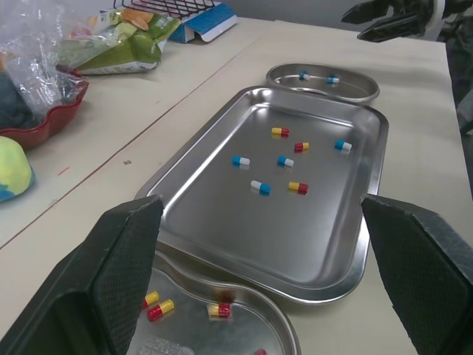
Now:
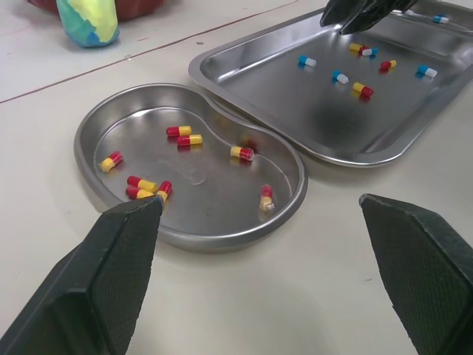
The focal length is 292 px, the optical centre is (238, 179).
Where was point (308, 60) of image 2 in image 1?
[242, 159]
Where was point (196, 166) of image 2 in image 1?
[179, 341]
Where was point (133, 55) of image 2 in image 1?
[59, 199]
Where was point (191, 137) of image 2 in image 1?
[161, 306]
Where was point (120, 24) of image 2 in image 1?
[30, 155]
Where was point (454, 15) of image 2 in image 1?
[341, 74]
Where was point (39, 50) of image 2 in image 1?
out of view
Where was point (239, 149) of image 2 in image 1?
[216, 307]
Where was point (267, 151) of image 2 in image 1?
[242, 298]
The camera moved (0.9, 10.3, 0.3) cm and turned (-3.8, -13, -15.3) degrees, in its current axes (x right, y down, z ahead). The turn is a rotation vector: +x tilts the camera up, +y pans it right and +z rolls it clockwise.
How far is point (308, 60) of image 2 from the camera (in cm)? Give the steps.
Match in image 1: (242, 159)
Lens distortion: small
Corrected for the turn = (242, 159) rotated by (3.8, 13, 15.3) degrees = (317, 150)
Disparity in y = 150 - 60 = 90 px
Pixels from centre = 150 - 179 = -29 px
Depth = (focal length * move down - pixels from centre * move ahead) / disparity = (292 * 10.3 - (-29) * 0.3) / 90 = (3007.6 - (-8.7)) / 90 = 3016.3 / 90 = 33.5 cm
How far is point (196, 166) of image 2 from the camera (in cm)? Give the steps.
Match in image 1: (179, 341)
Lens distortion: small
Corrected for the turn = (179, 341) rotated by (3.8, 13, 15.3) degrees = (211, 301)
Disparity in y = 301 - 166 = 135 px
Pixels from centre = 301 - 179 = 122 px
Depth = (focal length * move down - pixels from centre * move ahead) / disparity = (292 * 10.3 - 122 * 0.3) / 135 = (3007.6 - 36.6) / 135 = 2971 / 135 = 22.0 cm
